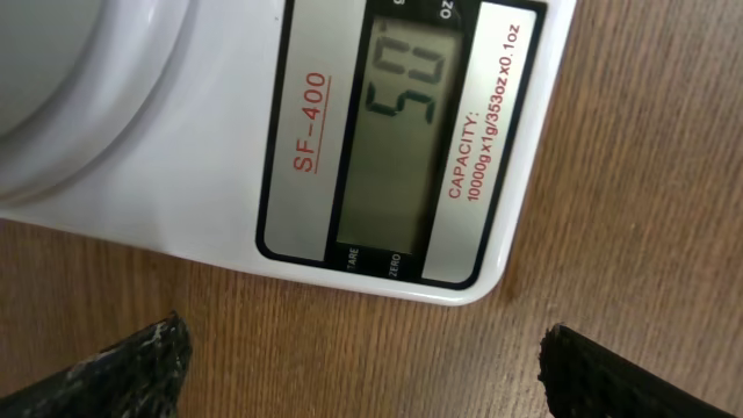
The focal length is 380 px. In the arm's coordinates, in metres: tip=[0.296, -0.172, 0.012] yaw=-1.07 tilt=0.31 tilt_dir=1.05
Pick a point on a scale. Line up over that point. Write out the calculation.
Scale: at (318, 160)
Where the gripper would land: (380, 306)
Error right in the picture: about -0.011 m
Error up in the picture: about 0.046 m
Picture right, in the arm's axes = (cos(yaw), sin(yaw)) = (cos(-1.07), sin(-1.07)) = (0.480, -0.877)
Picture up, in the arm's axes = (-sin(yaw), cos(yaw)) = (0.877, 0.480)
Move = error right * picture right + error up * picture up = -0.011 * (0.480, -0.877) + 0.046 * (0.877, 0.480) = (0.035, 0.032) m
Goal = tip + move = (0.296, -0.172) + (0.035, 0.032) = (0.331, -0.140) m
Distance to move = sqrt(0.035^2 + 0.032^2) = 0.047 m
Already lined up (within 0.02 m)? 0.047 >= 0.02, so no
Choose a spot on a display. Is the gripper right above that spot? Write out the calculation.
Display: at (413, 48)
Where the gripper would land: (380, 306)
Error right in the picture: about 0.010 m
Error up in the picture: about 0.071 m
Picture right, in the arm's axes = (cos(yaw), sin(yaw)) = (cos(-1.07), sin(-1.07)) = (0.480, -0.877)
Picture up, in the arm's axes = (-sin(yaw), cos(yaw)) = (0.877, 0.480)
Move = error right * picture right + error up * picture up = 0.010 * (0.480, -0.877) + 0.071 * (0.877, 0.480) = (0.067, 0.025) m
Goal = tip + move = (0.296, -0.172) + (0.067, 0.025) = (0.363, -0.147) m
Distance to move = sqrt(0.067^2 + 0.025^2) = 0.072 m
Lined up (within 0.02 m)? 0.072 >= 0.02, so no
